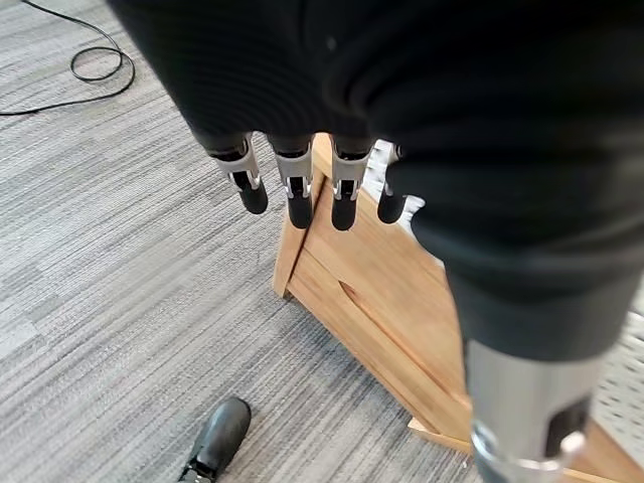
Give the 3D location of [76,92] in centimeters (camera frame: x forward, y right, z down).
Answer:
(77.6, -62.2, -41.4)

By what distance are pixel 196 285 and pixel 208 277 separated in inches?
1.10

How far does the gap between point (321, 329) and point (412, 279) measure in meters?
0.41

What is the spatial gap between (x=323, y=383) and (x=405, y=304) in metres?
0.37

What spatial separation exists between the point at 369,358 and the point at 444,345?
0.25 m

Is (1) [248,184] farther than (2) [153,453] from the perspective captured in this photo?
No

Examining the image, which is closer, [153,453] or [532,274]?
[532,274]

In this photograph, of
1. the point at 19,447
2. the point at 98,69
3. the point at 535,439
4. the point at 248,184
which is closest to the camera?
the point at 535,439

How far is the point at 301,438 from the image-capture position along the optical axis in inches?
22.67

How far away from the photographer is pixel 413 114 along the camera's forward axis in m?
0.06

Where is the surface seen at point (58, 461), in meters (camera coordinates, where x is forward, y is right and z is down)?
(0.502, -0.434, 0.325)

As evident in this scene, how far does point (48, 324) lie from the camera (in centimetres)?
57.3

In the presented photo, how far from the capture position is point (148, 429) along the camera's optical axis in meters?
0.54

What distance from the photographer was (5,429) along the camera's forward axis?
0.50 meters

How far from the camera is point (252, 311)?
64.2 cm

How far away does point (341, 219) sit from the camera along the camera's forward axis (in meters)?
0.20

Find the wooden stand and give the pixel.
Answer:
(372, 303)

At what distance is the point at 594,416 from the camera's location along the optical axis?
20.8 centimetres
